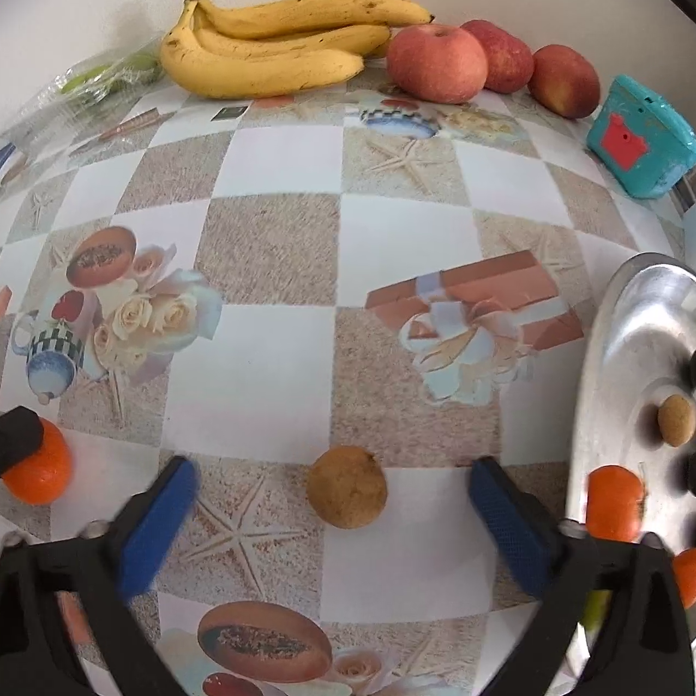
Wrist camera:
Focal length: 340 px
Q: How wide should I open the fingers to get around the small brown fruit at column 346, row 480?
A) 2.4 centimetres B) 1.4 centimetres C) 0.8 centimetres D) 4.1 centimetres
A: A) 2.4 centimetres
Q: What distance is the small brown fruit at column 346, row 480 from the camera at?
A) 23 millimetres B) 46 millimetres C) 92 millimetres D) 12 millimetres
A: C) 92 millimetres
